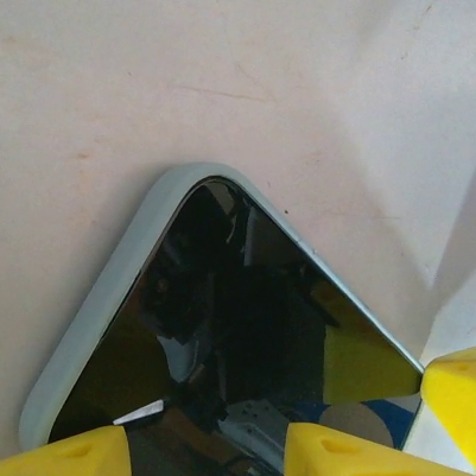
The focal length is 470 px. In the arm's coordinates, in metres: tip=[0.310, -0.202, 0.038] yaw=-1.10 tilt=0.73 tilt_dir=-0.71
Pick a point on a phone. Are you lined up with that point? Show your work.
Phone: pixel (215, 334)
Going straight down, the gripper lands at: (163, 420)
Error right in the picture ≈ 0.015 m
Error up in the picture ≈ 0.017 m
Picture right, in the arm's axes = (cos(yaw), sin(yaw)) = (cos(-1.10), sin(-1.10)) = (0.454, -0.891)
Picture up, in the arm's axes = (-sin(yaw), cos(yaw)) = (0.891, 0.454)
Move = error right × picture right + error up × picture up = 0.015 × (0.454, -0.891) + 0.017 × (0.891, 0.454) = (0.022, -0.006) m
Goal = tip + move = (0.310, -0.202) + (0.022, -0.006) = (0.332, -0.208) m
Length of the move = √(0.022² + (-0.006)²) = 0.023 m
Lined up (within 0.02 m)? 0.023 ≥ 0.02, so no
